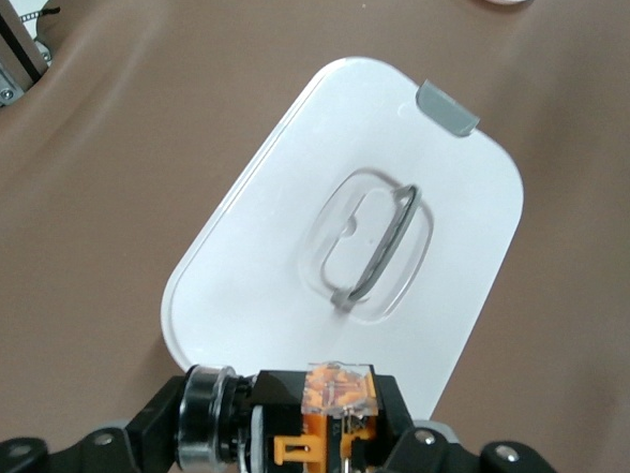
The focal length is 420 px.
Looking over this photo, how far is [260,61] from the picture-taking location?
0.532m

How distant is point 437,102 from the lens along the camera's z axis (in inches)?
15.44

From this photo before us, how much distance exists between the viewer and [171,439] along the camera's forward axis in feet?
0.426

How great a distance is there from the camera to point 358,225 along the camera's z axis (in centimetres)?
35.3

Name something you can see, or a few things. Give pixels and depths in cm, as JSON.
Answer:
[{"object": "orange switch", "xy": [320, 427], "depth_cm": 11.8}]

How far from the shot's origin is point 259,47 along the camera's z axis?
0.536m

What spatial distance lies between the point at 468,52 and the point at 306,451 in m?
0.646

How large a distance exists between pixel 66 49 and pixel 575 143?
0.702m

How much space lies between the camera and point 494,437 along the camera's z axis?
508 millimetres

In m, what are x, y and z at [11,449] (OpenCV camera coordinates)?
(-0.076, 0.053, 0.100)

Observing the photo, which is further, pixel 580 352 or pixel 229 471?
pixel 580 352

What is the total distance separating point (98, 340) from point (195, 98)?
0.296 meters

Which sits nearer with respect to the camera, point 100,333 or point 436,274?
point 436,274

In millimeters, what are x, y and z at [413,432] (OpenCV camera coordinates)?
(27, 54, 112)

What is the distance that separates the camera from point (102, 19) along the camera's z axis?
487 millimetres

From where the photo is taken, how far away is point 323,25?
0.567 meters

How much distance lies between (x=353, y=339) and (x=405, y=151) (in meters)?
0.173
